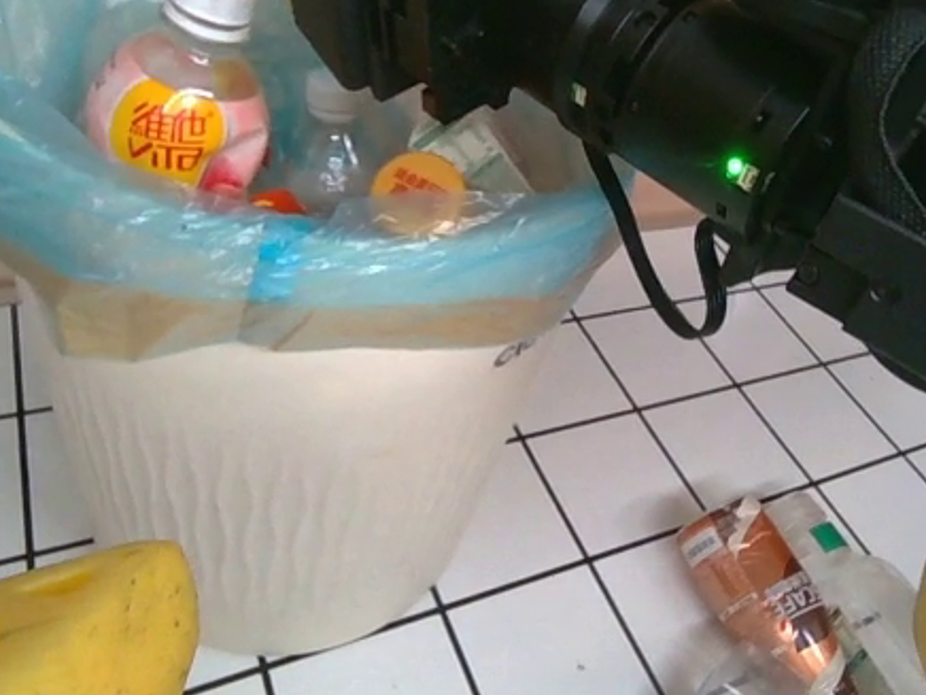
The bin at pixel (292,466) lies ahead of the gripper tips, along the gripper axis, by 7.1 inches.
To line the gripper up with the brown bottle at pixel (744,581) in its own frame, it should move 4.4 inches right and 11.6 inches down.
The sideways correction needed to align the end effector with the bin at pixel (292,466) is 3.8 inches left.
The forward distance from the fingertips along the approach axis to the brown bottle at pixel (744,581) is 11.2 inches.
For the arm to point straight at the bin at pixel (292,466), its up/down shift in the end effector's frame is 5.2 inches down.
